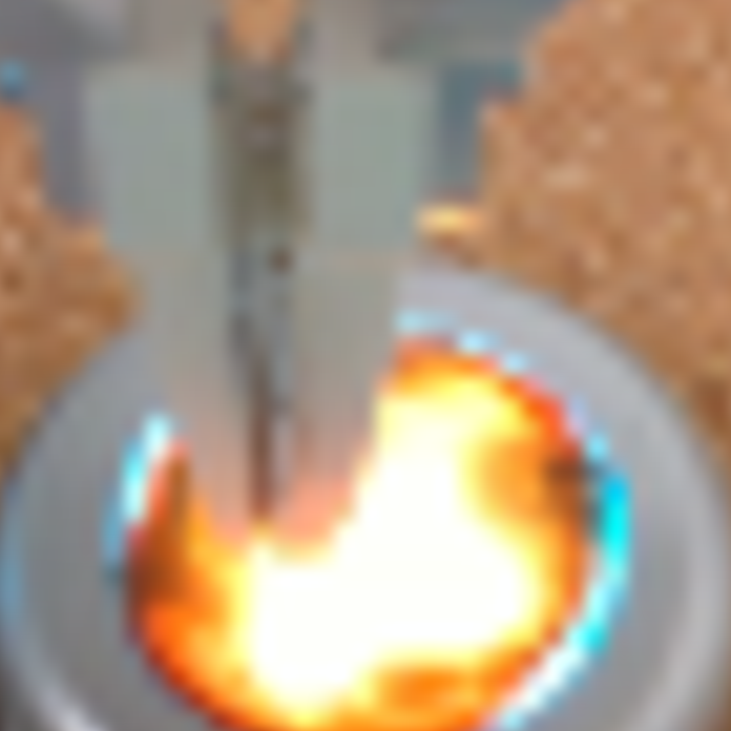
Operator: Quick one: the spot at pixel x=52, y=240 or the spot at pixel x=219, y=699, which is farther out from the camera?
Robot: the spot at pixel x=52, y=240
Operator: Could you estimate how far the spot at pixel x=637, y=469 is from the camera?
Robot: 19.3 cm
Operator: Is the spot at pixel x=637, y=93 nearer to the camera than the spot at pixel x=407, y=616, or the other way round?
Robot: the spot at pixel x=407, y=616
Operator: Depth reading at the spot at pixel x=511, y=281?
Robot: 20.6 cm
Operator: what depth is the spot at pixel x=720, y=574 at
Robot: 18.9 cm
Operator: What's the as-the-crow-flies distance from the spot at pixel x=52, y=240 to the spot at pixel x=407, y=616?
Robot: 9.5 cm
